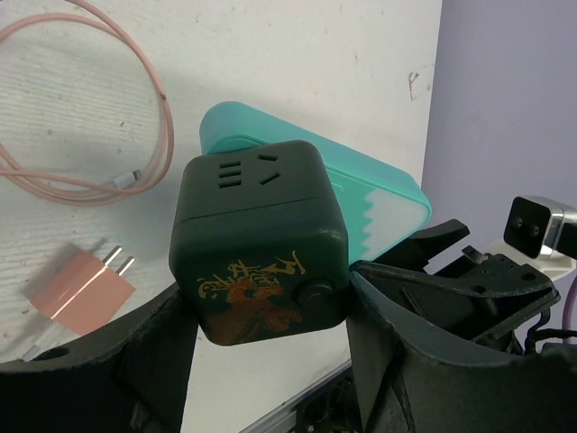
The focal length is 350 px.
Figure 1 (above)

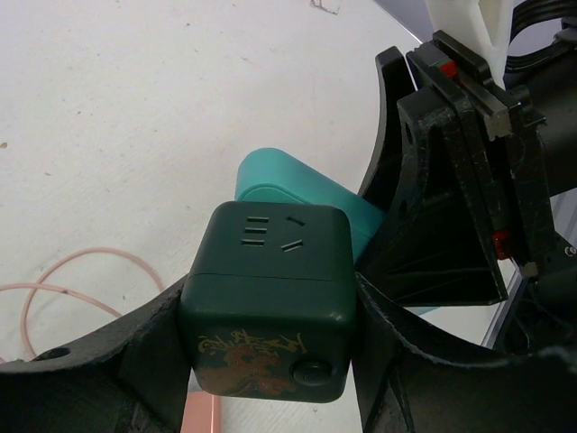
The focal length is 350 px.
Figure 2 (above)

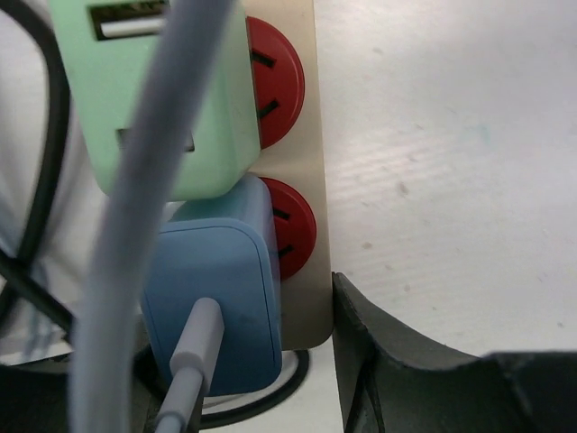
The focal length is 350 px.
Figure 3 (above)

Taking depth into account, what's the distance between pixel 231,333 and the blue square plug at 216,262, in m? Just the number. 0.020
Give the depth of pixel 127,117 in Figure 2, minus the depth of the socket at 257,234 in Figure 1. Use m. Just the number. 0.259
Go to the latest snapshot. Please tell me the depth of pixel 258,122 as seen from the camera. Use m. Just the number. 0.102
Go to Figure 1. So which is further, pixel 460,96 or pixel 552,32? pixel 460,96
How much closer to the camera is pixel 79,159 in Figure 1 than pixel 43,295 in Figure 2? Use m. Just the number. 0.062
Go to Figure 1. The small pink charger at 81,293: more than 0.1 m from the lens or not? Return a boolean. true
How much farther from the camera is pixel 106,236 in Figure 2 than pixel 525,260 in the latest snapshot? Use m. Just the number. 0.147
